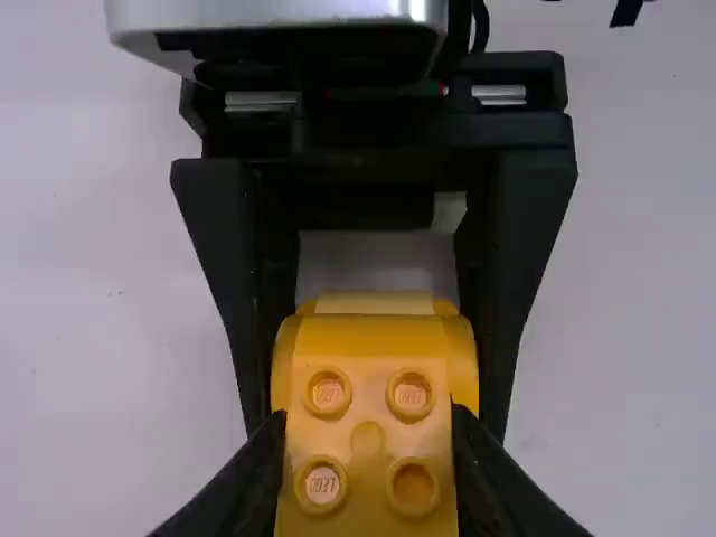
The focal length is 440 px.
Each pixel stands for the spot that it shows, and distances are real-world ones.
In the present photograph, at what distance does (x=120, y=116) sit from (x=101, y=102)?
18mm

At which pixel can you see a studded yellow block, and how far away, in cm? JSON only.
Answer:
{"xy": [369, 431], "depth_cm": 8.4}

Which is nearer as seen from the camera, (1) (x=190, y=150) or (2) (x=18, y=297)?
(2) (x=18, y=297)

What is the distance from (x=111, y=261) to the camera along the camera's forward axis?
6.95 inches

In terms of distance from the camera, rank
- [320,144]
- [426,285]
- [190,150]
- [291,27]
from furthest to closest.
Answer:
[190,150] → [426,285] → [320,144] → [291,27]

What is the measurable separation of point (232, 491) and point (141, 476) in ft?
0.32

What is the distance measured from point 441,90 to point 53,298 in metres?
0.16

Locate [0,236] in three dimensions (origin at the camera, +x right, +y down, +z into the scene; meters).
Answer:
(-0.158, -0.016, 0.186)

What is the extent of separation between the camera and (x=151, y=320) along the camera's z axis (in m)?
0.16

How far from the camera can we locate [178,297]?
16.7 centimetres

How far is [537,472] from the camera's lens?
0.431 ft

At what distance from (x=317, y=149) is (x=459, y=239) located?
0.07 metres

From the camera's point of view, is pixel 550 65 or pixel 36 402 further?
pixel 36 402

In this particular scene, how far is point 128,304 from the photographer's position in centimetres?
16.6

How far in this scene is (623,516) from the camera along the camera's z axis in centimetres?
12.5

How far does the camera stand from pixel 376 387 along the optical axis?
87 mm

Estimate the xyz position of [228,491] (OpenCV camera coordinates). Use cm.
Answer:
(-1.9, 3.1, 6.1)

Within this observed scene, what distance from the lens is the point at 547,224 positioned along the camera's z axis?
10.5 centimetres
